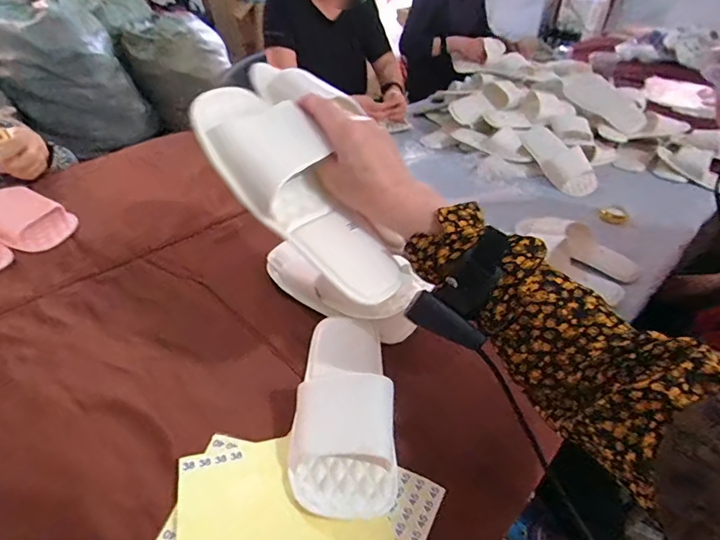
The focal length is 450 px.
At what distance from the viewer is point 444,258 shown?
0.365 m

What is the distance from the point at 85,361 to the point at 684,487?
0.564m

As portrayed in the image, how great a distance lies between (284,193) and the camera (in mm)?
376

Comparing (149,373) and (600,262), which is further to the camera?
(600,262)

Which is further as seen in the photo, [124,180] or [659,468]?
[124,180]

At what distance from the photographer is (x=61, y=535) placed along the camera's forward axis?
37.5 cm

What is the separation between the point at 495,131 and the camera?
124.6 centimetres

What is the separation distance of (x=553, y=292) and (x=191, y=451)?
0.357 metres

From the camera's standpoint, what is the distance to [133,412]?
1.515 ft

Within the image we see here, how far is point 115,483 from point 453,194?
0.890 m

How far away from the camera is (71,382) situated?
0.489 meters

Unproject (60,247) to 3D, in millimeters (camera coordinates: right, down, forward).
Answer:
(-465, -34, 709)

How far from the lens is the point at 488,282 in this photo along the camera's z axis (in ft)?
1.165

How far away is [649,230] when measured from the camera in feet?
2.925

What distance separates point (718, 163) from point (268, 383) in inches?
51.67

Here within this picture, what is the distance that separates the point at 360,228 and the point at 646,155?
116.6 centimetres

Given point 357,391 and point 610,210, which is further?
point 610,210

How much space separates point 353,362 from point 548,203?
733mm

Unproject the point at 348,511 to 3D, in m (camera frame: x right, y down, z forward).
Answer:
(-0.010, 0.202, 0.370)

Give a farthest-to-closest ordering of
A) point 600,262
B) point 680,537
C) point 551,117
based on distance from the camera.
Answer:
1. point 551,117
2. point 600,262
3. point 680,537

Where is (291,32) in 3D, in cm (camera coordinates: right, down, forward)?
(-24.9, -87.3, 166.2)

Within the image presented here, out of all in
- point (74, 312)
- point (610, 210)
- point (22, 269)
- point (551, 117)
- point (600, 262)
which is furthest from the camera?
point (551, 117)

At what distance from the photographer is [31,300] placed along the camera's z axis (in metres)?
0.598
